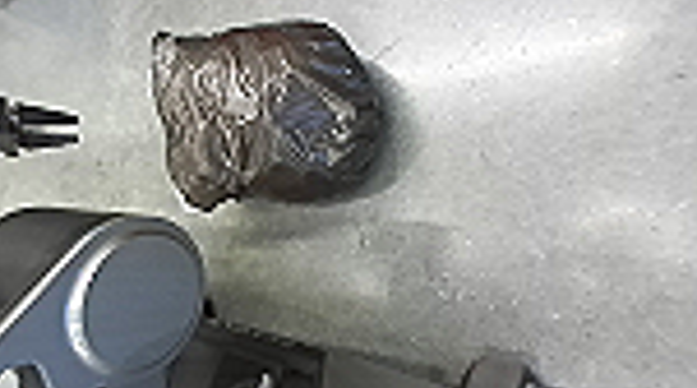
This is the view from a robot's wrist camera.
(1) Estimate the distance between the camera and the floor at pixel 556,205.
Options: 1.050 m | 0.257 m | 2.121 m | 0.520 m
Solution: 0.520 m
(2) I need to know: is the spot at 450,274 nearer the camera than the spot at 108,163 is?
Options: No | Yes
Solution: Yes
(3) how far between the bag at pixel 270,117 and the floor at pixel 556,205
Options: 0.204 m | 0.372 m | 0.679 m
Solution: 0.372 m
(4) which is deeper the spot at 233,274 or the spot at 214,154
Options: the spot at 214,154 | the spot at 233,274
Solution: the spot at 233,274
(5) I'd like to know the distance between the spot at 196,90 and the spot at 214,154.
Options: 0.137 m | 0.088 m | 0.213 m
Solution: 0.088 m
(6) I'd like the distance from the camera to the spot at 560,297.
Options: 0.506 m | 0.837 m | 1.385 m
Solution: 0.506 m
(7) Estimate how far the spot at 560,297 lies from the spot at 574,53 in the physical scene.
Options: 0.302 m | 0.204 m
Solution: 0.302 m
